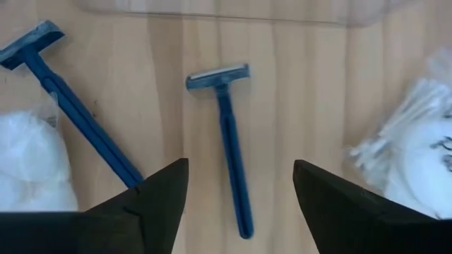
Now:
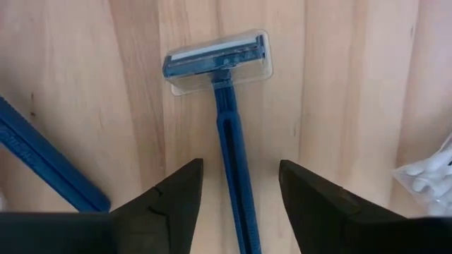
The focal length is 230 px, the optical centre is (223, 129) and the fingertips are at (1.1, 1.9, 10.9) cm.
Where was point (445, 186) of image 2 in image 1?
[373, 162]
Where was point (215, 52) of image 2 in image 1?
[218, 74]
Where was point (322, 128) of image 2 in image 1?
[290, 122]
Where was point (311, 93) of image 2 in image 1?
[281, 98]
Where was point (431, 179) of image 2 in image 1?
[365, 158]
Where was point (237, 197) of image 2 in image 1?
[235, 181]
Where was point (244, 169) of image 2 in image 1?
[239, 156]
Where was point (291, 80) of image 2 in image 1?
[268, 90]
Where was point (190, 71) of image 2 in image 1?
[202, 85]
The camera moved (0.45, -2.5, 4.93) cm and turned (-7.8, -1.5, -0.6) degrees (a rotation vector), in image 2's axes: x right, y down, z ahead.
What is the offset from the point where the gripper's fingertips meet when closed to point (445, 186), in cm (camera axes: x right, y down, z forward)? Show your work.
Same point in image 1: (373, 162)
Lens distortion: small
Without the rotation = (373, 162) rotated by (7.8, 1.5, 0.6) degrees = (380, 132)
Shift in x = 380 − 445 = -65 px
Pixels from centre = 380 − 223 = 157 px
Depth = (focal length × move right − pixels from centre × move ahead) ÷ shift = (230 × 0.45 − 157 × 4.93) ÷ (-65) = (103.5 − 774.01) ÷ (-65) = -670.51 ÷ (-65) = 10.3 cm
Right of the camera = (x − centre x) × depth ÷ focal length = (445 − 223) × 10.3 ÷ 230 = 9.9 cm
Down from the camera = (y − centre y) × depth ÷ focal length = (186 − 129) × 10.3 ÷ 230 = 2.6 cm
From the fingertips = (right, down, depth) − fingertips = (9.9, 2.6, 10.3) − (1.1, 1.9, 10.9) = (8.8, 0.7, -0.6) cm
Would the fingertips close on that exact spot? no
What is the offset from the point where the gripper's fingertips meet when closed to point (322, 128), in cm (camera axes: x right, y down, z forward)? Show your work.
Same point in image 1: (290, 122)
Lens distortion: small
Without the rotation = (290, 122) rotated by (7.8, 1.5, 0.6) degrees = (298, 91)
Shift in y = 91 − 128 = -37 px
Pixels from centre = 91 − 129 = -38 px
Depth = (focal length × move down − pixels from centre × move ahead) ÷ shift = (230 × (-2.5) − (-38) × 4.93) ÷ (-37) = (-575 − (-187.34)) ÷ (-37) = -387.66 ÷ (-37) = 10.5 cm
Right of the camera = (x − centre x) × depth ÷ focal length = (322 − 223) × 10.5 ÷ 230 = 4.5 cm
Down from the camera = (y − centre y) × depth ÷ focal length = (128 − 129) × 10.5 ÷ 230 = 0.0 cm
From the fingertips = (right, down, depth) − fingertips = (4.5, 0.0, 10.5) − (1.1, 1.9, 10.9) = (3.4, -1.9, -0.4) cm
Would the fingertips close on that exact spot? no
